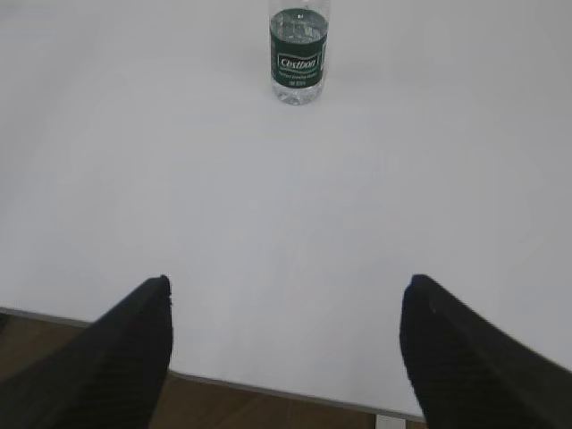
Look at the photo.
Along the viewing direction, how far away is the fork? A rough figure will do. Not in frame.
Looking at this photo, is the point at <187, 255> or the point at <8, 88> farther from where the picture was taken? The point at <8, 88>.
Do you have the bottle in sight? Yes.
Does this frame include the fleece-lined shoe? No.
